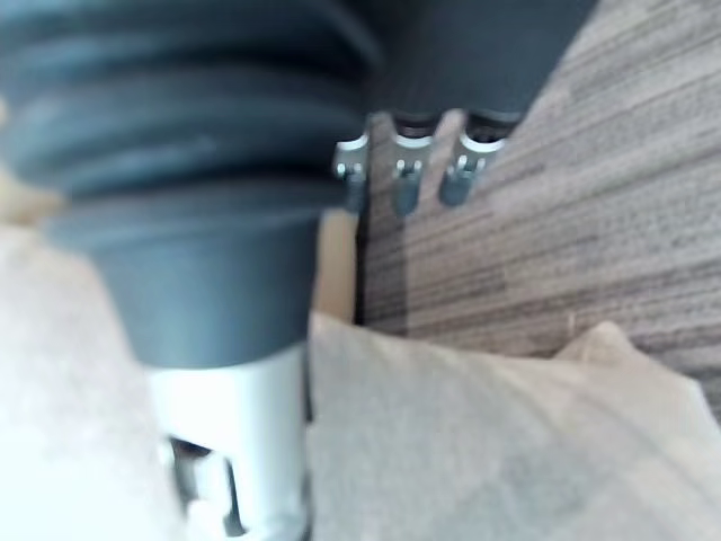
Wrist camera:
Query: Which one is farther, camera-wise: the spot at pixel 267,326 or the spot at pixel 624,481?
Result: The spot at pixel 624,481
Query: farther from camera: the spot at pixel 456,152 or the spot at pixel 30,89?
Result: The spot at pixel 456,152
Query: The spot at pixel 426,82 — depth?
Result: 72 mm
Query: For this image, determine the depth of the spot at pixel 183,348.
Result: 53 mm
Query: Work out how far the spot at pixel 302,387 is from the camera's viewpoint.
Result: 65 mm
